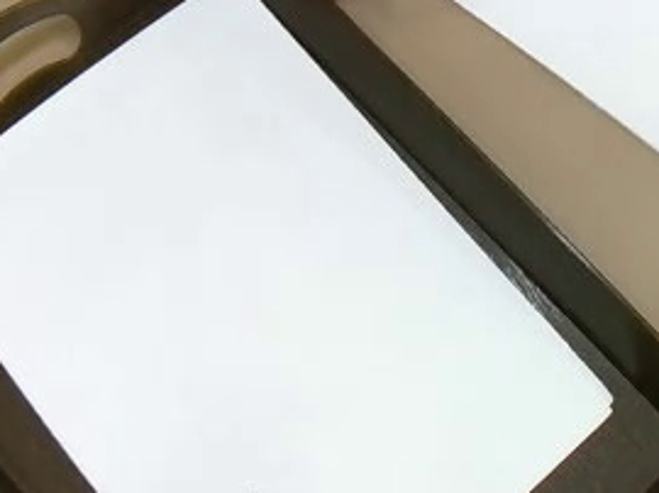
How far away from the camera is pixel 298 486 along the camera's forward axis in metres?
0.396

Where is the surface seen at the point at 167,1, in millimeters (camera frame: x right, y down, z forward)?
(-89, -129, 453)

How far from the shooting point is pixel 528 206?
0.412 meters

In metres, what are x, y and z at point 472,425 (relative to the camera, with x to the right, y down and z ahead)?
(0.066, 0.085, 0.405)

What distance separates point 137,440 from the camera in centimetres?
39.9

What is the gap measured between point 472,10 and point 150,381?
256 millimetres

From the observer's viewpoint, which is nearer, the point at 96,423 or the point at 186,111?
the point at 96,423

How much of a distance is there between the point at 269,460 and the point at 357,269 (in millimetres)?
99

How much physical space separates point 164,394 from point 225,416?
0.031m

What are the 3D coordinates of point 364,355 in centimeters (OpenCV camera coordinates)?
(1.6, 5.1, 41.2)

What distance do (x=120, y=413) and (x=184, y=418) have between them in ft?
0.100

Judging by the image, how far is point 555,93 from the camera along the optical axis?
1.489 ft

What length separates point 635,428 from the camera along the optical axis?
40.7cm

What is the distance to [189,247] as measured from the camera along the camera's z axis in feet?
1.382

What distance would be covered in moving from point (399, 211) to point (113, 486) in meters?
0.191

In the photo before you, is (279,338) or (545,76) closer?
(279,338)

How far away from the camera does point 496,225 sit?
1.394 feet

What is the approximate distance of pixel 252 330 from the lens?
41.3 centimetres

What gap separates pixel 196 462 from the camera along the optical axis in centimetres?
39.8

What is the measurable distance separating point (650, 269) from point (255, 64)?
230 millimetres
